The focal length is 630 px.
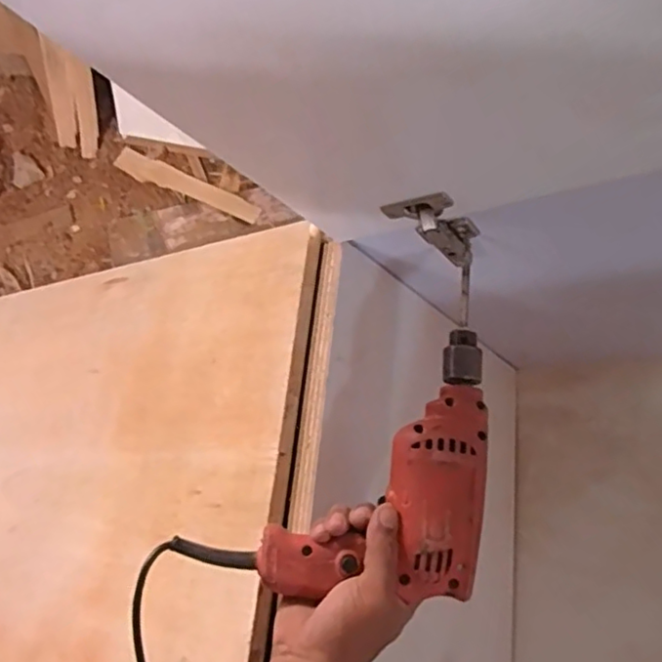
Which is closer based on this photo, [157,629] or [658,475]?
[157,629]

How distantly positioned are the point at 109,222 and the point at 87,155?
22.4cm

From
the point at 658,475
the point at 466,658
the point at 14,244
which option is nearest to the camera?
the point at 466,658

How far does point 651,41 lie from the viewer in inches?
13.12

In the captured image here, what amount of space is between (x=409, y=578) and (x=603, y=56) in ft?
1.217

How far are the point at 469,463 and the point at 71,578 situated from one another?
17.18 inches

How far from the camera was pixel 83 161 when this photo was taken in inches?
65.63

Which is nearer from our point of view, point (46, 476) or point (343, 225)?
point (343, 225)

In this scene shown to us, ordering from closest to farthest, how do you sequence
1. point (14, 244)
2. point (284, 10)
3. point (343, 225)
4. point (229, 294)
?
point (284, 10)
point (343, 225)
point (229, 294)
point (14, 244)

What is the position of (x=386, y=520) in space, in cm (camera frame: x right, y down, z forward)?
(4.1, 14.3, 47.1)

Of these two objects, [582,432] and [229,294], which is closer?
[229,294]

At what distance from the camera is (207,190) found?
1.586 m

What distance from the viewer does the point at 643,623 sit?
76.1 centimetres

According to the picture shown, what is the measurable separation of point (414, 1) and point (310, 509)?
0.385 m

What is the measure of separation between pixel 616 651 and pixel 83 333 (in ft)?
2.518

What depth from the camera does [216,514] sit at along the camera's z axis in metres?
0.562

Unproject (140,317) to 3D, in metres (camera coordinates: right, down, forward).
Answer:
(-0.223, -0.015, 0.733)

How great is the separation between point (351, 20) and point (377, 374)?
0.348 meters

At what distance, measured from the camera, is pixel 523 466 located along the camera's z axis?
2.969 ft

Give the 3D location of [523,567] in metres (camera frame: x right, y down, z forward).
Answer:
(0.263, 0.323, 0.856)

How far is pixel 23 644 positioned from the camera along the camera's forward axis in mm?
661

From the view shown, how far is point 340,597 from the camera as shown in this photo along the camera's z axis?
1.480 ft

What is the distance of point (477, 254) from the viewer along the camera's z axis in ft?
1.987
